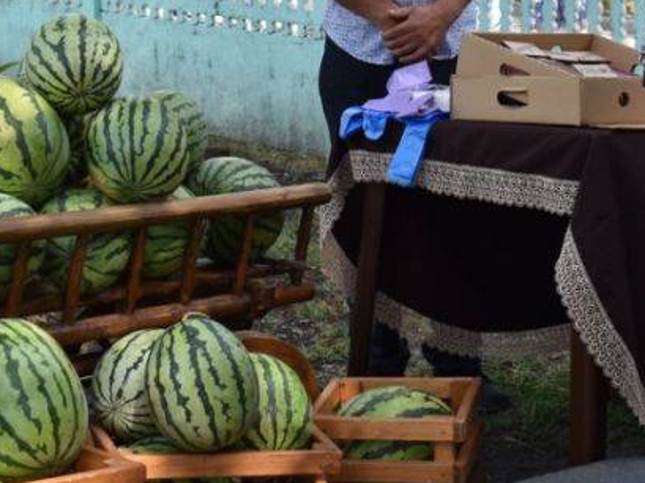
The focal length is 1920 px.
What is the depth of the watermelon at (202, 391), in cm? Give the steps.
Endpoints: (198, 313), (198, 453)
Real size: about 30.4 cm
Size in the image = 453 - 313 = 140 px
Depth = focal length * real size / size in the image = 1920 * 30.4 / 140 = 416.9 cm
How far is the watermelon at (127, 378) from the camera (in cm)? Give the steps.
Endpoints: (133, 331), (124, 442)
Real size: about 24.9 cm
Size in the image = sqrt((133 - 124)^2 + (442 - 331)^2) = 111 px
Depth = focal length * real size / size in the image = 1920 * 24.9 / 111 = 430.7 cm
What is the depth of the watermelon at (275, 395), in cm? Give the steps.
Endpoints: (272, 354), (272, 451)
Real size: about 21.6 cm
Size in the image = 451 - 354 = 97 px
Depth = focal length * real size / size in the image = 1920 * 21.6 / 97 = 427.5 cm
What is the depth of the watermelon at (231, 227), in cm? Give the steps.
Endpoints: (229, 155), (229, 262)
Real size: about 26.6 cm
Size in the image = 262 - 155 = 107 px
Depth = focal length * real size / size in the image = 1920 * 26.6 / 107 = 477.3 cm
